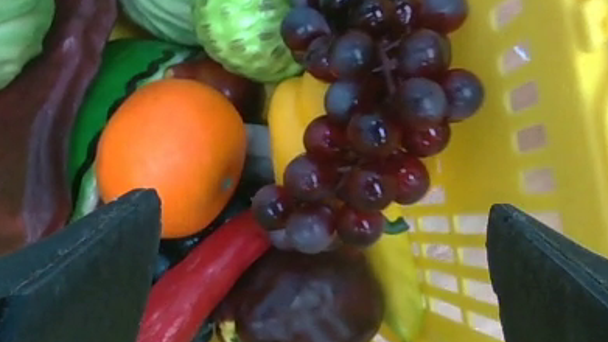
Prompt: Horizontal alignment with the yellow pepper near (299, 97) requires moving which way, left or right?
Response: Left

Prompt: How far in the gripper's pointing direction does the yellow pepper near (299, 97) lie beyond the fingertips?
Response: Roughly 4.7 in

